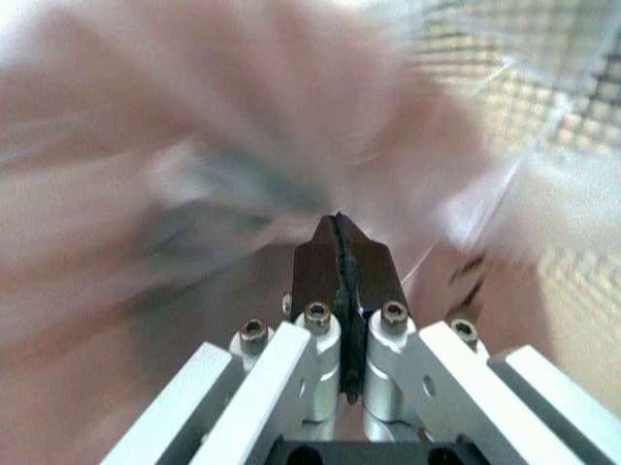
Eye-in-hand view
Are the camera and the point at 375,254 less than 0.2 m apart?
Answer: Yes.
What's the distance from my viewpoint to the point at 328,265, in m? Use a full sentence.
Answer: The picture puts the point at 328,265 at a depth of 0.106 m.
